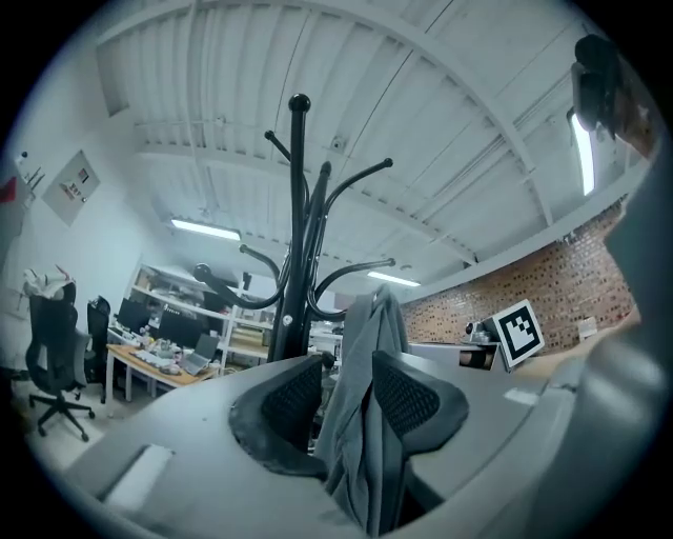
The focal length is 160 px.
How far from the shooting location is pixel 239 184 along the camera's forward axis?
1.673m

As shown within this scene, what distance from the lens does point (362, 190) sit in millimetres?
1706

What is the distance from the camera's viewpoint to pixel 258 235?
263.9 centimetres

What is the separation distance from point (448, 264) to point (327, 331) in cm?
272.7

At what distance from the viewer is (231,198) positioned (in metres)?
1.867

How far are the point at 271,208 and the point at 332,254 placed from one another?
1391 millimetres

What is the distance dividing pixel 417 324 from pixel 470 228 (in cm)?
240.3

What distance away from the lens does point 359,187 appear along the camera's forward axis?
1.682m

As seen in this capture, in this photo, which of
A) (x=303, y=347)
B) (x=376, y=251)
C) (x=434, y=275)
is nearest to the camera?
(x=303, y=347)

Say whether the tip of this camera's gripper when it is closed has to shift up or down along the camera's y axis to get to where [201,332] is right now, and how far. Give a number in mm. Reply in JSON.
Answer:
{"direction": "down", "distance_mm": 673}

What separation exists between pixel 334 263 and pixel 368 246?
0.812 meters

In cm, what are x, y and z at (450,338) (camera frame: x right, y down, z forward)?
(209.1, 128.6, 257.7)

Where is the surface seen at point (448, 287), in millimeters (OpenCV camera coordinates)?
(2208, 337, 2926)

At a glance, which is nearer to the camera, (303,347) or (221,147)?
(303,347)

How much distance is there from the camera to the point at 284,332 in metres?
0.191

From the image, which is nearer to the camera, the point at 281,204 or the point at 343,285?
the point at 281,204

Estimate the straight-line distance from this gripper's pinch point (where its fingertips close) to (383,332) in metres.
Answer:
0.050

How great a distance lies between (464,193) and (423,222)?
671mm

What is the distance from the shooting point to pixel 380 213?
5.775 feet

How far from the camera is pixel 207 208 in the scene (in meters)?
2.007

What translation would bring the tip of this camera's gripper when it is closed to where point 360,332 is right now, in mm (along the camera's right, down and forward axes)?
(10, 7, 42)

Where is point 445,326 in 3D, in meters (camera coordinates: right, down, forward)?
(2.069, 1.105, 2.760)

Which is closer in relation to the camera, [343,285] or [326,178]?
[326,178]

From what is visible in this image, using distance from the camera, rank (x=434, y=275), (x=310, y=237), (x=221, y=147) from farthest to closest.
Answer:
(x=434, y=275) > (x=221, y=147) > (x=310, y=237)

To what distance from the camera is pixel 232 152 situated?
4.157 ft

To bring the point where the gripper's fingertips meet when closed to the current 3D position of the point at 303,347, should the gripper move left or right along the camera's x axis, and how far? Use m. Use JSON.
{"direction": "left", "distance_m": 0.059}

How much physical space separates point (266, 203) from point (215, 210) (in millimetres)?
986
